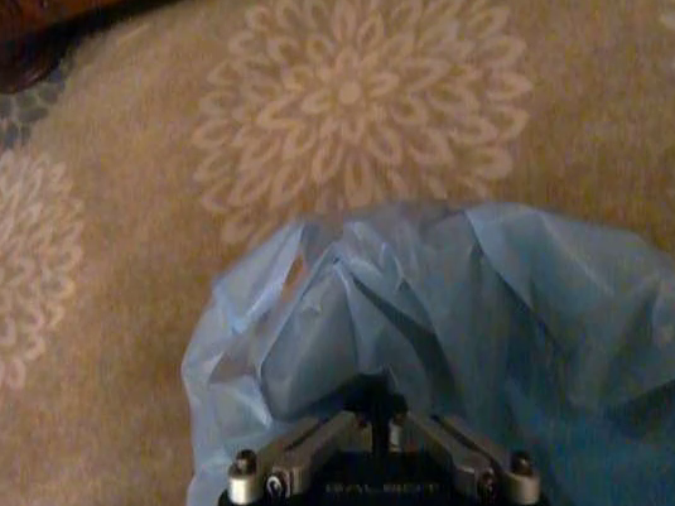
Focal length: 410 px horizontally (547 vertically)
[request] Point <294, 170> — depth?
[reply] 53.1 cm
[request] is the camera less than 100 cm away from point <458, 67>
[reply] Yes
[request] What's the distance between point <294, 170> and point <153, 90>?
[reply] 27.5 cm
[request] Which one is closer up, point <167, 239> or point <153, 90>?
[reply] Point <167, 239>
[request] Give me the depth of point <226, 68>.
[reply] 62.2 cm
[request] Of point <71, 189> and point <11, 83>, which lies nearer to the camera?
[reply] Point <71, 189>
